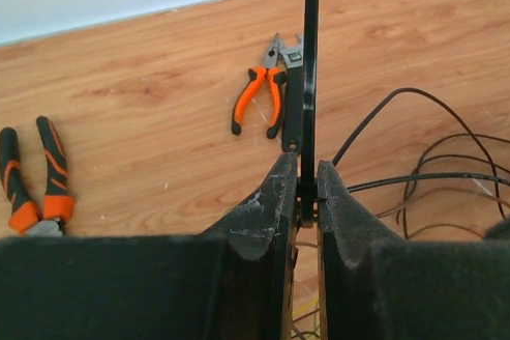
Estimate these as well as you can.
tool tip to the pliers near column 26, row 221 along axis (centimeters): 7.3
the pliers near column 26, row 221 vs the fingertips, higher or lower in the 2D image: lower
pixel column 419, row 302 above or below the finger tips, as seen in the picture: below
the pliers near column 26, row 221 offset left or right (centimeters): 25.7 to the left
